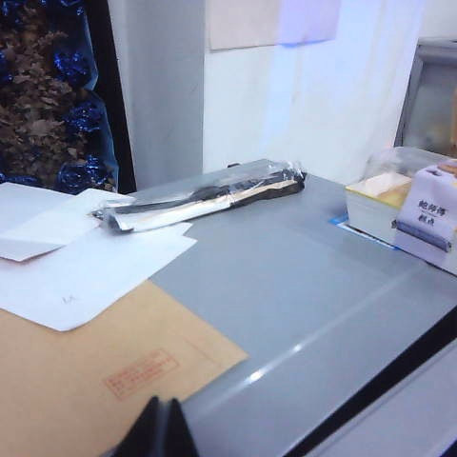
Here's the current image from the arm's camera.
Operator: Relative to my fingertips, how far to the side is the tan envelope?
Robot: 85 mm left.
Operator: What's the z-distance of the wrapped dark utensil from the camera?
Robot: 397 mm.
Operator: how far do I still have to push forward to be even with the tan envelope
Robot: 89 mm.
